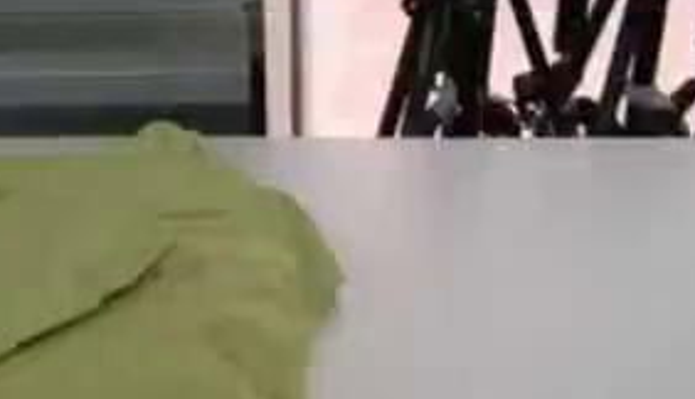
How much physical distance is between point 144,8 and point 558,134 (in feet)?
2.202

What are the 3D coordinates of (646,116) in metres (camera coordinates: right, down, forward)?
(0.406, -0.109, 1.149)

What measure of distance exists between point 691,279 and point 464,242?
0.101 meters

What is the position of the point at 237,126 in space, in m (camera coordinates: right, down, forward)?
(-0.178, -0.114, 1.331)

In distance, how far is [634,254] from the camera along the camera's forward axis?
38.6cm

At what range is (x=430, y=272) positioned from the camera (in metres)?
0.367

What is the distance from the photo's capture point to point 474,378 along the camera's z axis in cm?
29.0

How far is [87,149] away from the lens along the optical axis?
0.534m

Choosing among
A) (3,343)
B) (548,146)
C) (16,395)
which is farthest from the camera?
(548,146)

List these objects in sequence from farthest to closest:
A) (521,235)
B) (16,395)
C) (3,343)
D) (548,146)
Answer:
(548,146), (521,235), (3,343), (16,395)

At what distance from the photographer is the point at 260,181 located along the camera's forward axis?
47.0cm

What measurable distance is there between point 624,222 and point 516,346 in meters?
0.140

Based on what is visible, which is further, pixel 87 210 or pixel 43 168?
pixel 43 168

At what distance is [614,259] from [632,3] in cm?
81.3

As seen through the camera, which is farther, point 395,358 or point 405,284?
point 405,284

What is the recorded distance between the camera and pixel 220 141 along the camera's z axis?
1.775 ft

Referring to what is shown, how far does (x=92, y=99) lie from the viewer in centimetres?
99.4

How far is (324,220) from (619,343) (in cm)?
16.4

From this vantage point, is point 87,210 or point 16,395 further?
point 87,210

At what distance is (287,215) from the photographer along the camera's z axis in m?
0.416

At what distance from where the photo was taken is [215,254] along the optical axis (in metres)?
0.380

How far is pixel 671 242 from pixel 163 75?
72.4cm

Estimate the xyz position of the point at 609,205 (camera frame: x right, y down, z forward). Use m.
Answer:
(0.138, 0.004, 0.441)
